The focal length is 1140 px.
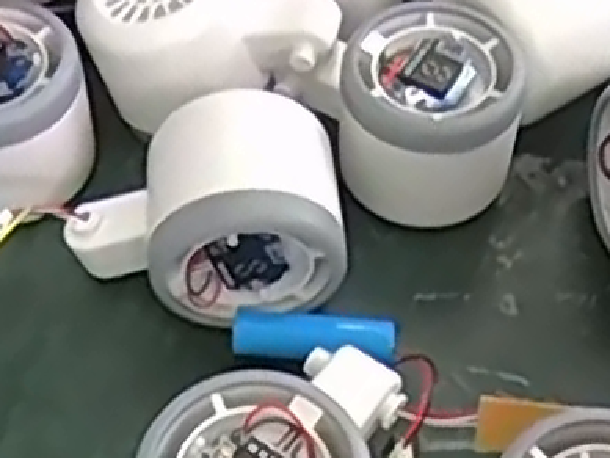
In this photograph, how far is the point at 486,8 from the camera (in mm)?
373

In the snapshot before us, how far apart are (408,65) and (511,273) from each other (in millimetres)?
77

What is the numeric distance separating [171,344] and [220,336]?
1.5 cm

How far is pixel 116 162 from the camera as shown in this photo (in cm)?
40.0

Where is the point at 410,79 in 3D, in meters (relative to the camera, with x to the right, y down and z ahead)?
(0.033, -0.047, 0.361)

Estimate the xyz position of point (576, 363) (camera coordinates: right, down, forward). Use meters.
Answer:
(0.085, 0.042, 0.358)

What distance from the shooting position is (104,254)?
1.180ft

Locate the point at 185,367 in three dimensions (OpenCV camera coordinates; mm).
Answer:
(-37, 43, 351)

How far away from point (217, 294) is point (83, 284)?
4.8cm

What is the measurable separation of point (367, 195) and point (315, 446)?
0.118 metres

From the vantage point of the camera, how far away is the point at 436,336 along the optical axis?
1.197ft

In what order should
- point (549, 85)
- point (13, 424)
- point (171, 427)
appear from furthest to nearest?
point (549, 85) → point (13, 424) → point (171, 427)

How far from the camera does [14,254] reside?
1.245 ft

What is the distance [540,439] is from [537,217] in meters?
0.122

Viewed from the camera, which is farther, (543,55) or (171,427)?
(543,55)

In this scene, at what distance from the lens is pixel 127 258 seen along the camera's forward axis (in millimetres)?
361

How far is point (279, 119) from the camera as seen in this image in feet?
1.147

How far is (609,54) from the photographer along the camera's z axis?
38.6cm

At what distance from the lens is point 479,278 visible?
1.241 ft

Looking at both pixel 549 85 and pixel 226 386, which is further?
pixel 549 85

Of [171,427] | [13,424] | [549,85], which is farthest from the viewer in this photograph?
[549,85]

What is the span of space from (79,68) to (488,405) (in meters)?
0.168

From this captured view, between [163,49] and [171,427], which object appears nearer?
[171,427]
